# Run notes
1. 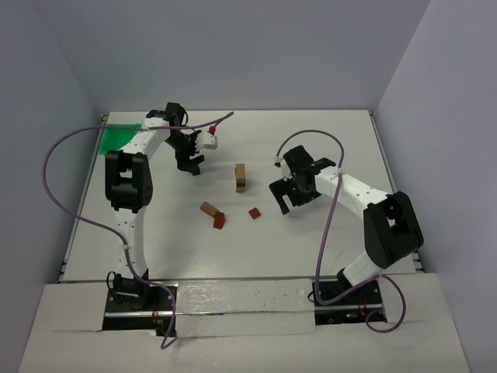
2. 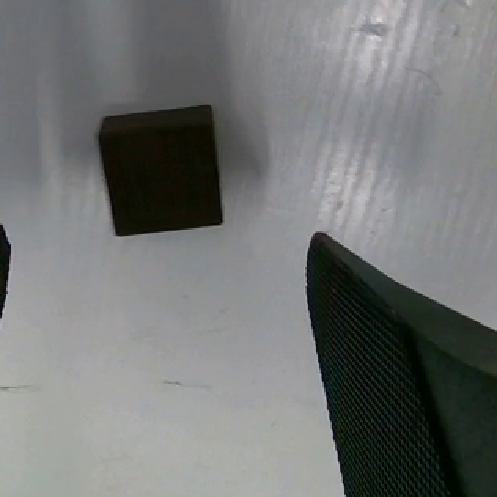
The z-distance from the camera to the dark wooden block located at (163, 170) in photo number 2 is 156 mm.
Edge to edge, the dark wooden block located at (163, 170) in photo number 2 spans 29 mm.
